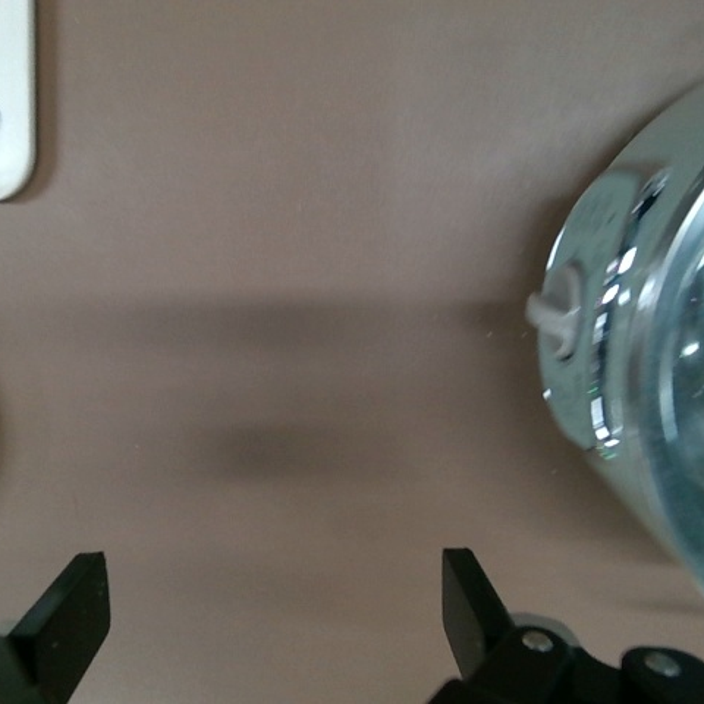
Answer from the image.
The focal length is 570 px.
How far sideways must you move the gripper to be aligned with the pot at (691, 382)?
Right by 13.4cm
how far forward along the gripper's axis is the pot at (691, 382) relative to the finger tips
~2.3cm
